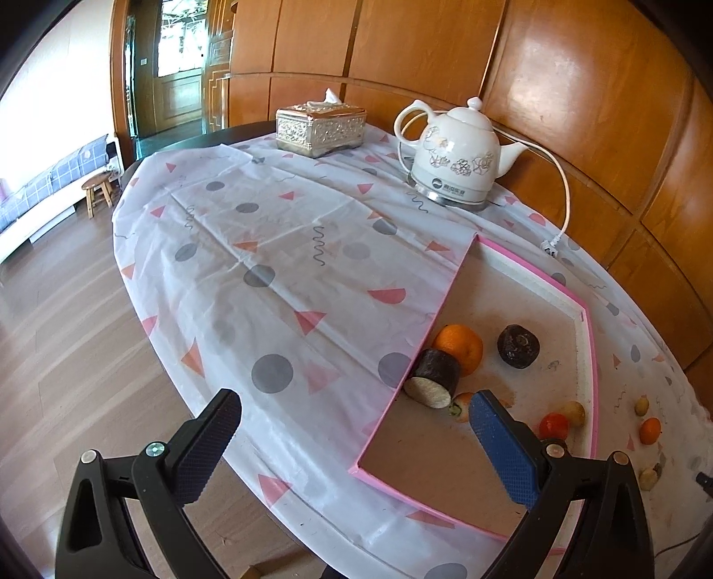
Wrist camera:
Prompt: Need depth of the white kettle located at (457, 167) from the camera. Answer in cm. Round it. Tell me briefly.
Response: The distance between the lens and the white kettle located at (457, 167) is 36 centimeters.

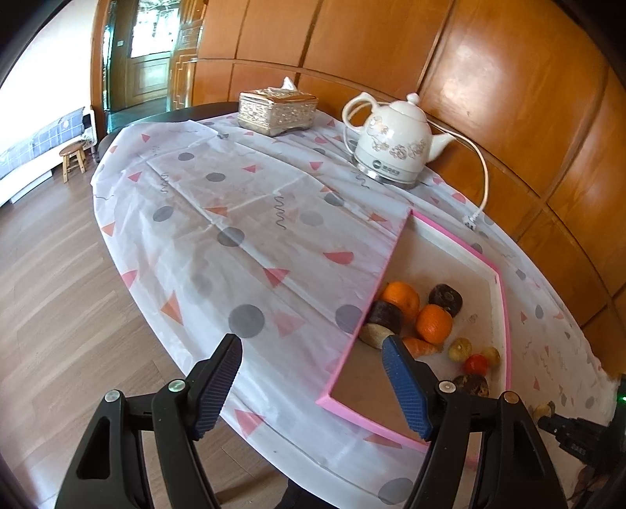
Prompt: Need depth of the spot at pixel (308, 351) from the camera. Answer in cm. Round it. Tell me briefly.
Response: The distance between the lens and the spot at pixel (308, 351) is 19 centimeters.

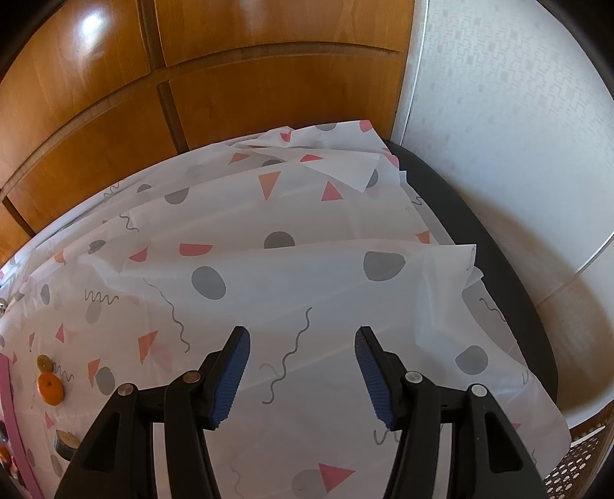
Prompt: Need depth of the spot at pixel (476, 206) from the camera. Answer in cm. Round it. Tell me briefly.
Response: The distance between the lens and the spot at pixel (476, 206) is 28 centimeters.

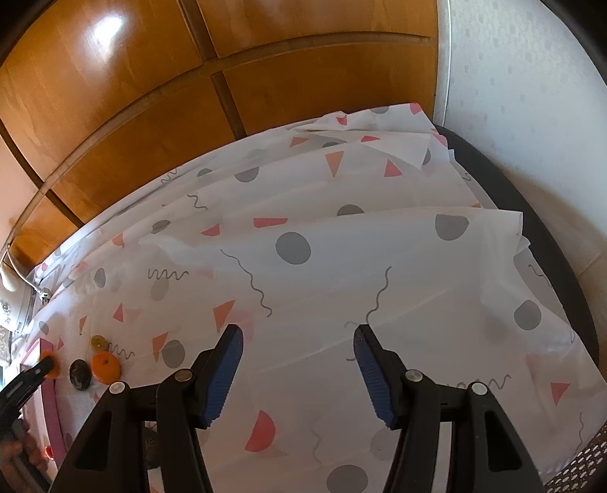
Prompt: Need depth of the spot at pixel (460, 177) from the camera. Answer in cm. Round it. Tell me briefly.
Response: The distance between the lens and the spot at pixel (460, 177) is 26 centimeters.

